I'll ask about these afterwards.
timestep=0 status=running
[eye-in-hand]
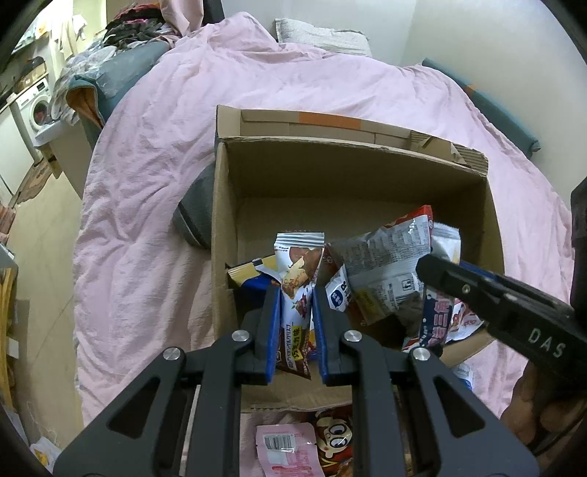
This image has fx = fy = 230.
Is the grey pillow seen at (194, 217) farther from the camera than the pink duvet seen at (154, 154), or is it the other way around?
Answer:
The pink duvet.
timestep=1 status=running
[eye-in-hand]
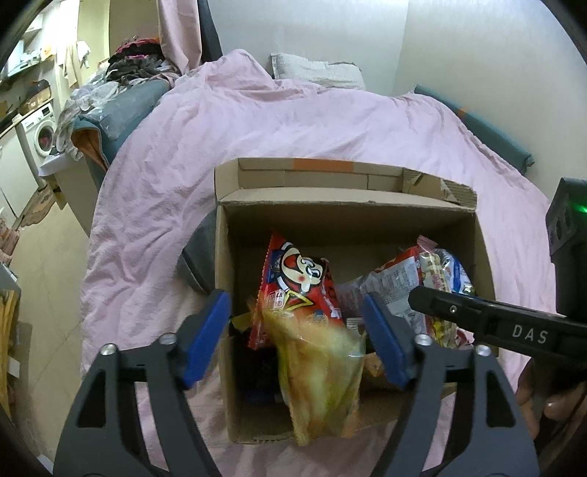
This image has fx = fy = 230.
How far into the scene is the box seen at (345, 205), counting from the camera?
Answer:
18.0 cm.
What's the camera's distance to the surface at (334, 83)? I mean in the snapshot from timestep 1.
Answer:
113.9 cm.
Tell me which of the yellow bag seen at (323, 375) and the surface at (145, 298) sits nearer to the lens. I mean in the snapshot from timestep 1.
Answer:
The yellow bag seen at (323, 375).
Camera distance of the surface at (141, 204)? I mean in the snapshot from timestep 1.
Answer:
29.9 cm.
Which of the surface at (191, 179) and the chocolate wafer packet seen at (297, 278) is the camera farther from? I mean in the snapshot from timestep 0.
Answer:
The surface at (191, 179).
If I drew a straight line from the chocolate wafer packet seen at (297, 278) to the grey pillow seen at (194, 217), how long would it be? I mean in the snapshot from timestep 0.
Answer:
18.1 cm.
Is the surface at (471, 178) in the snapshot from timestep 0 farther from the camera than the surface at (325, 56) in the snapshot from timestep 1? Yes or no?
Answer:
No.
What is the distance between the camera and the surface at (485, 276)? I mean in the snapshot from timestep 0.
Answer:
8.8 cm.
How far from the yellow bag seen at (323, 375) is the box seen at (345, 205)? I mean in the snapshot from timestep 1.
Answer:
12.8 cm.
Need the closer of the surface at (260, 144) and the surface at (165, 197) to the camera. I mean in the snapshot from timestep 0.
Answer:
The surface at (260, 144).
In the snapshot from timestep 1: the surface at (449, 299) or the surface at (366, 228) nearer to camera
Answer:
The surface at (449, 299).
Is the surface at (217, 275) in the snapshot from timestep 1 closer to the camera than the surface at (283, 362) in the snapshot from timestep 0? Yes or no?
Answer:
No.
